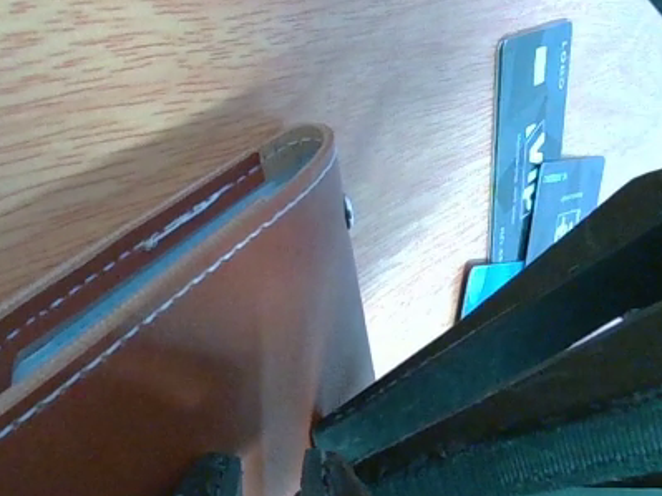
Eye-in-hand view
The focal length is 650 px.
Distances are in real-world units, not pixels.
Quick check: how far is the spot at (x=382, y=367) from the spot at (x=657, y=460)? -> 0.092 m
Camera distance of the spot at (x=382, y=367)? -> 0.164 m
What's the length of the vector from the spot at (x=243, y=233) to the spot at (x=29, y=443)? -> 0.040 m
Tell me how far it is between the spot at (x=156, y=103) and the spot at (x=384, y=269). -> 0.077 m
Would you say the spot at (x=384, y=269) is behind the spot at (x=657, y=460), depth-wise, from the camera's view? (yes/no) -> Yes
